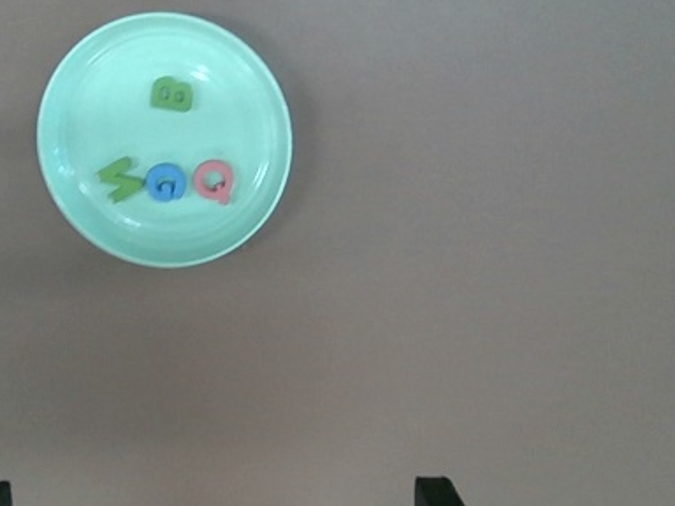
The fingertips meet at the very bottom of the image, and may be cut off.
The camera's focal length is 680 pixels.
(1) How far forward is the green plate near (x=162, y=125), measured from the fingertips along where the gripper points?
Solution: 0.401 m
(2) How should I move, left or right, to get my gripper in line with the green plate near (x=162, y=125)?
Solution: left
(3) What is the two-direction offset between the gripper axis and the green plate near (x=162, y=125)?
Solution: 0.063 m left and 0.109 m up
